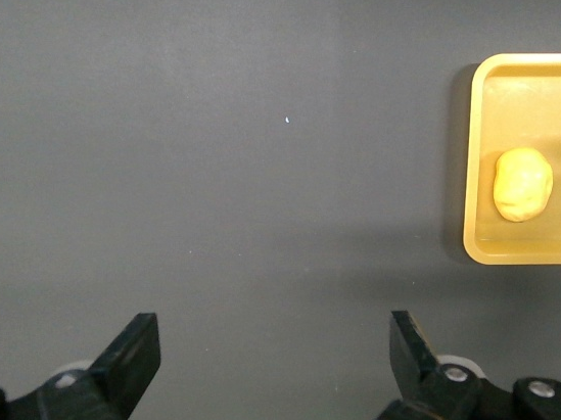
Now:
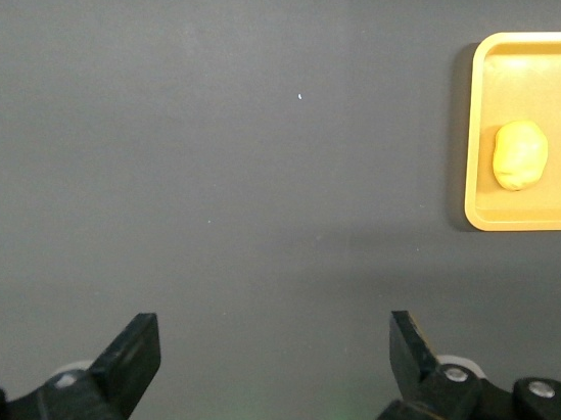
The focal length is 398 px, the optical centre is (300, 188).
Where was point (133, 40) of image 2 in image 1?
[109, 59]
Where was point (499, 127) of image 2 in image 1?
[500, 153]
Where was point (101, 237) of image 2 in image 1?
[75, 267]
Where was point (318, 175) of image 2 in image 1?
[306, 203]
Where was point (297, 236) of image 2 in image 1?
[284, 267]
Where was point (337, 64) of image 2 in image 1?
[327, 86]
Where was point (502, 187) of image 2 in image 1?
[503, 218]
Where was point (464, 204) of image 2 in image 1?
[463, 236]
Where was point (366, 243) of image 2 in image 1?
[357, 275]
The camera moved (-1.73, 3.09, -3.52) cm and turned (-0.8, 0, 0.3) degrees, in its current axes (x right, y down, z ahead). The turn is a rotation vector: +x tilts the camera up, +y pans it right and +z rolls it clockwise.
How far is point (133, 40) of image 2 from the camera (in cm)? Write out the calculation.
In image 1: (109, 59)
Lens distortion: small
Without the rotation = (109, 59) rotated by (0.8, 0, -0.3) degrees = (107, 54)
Shift in x = 107 - 133 = -26 px
Pixels from centre = 107 - 300 = -193 px
Depth = (focal length * move right - pixels from centre * move ahead) / shift = (398 * (-1.73) - (-193) * (-3.52)) / (-26) = (-688.54 - 679.36) / (-26) = -1367.9 / (-26) = 52.6 cm
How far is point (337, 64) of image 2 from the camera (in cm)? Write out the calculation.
In image 1: (327, 86)
Lens distortion: small
Without the rotation = (327, 86) rotated by (0.8, 0, -0.3) degrees = (327, 80)
Shift in y = 80 - 64 = 16 px
Pixels from centre = 80 - 188 = -108 px
Depth = (focal length * move down - pixels from centre * move ahead) / shift = (398 * 3.09 - (-108) * (-3.52)) / 16 = (1229.82 - 380.16) / 16 = 849.66 / 16 = 53.1 cm
